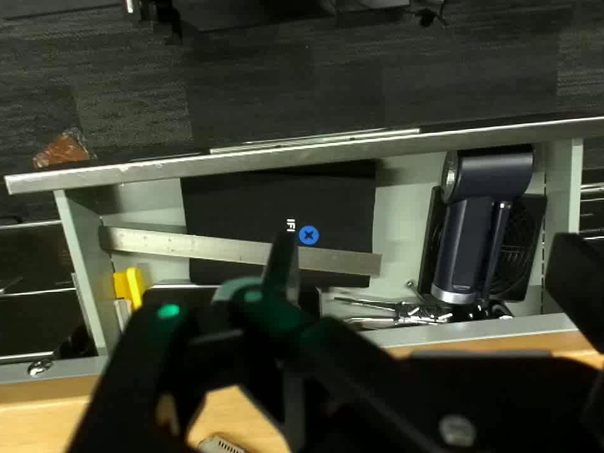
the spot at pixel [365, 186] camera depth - 479 mm
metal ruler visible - yes
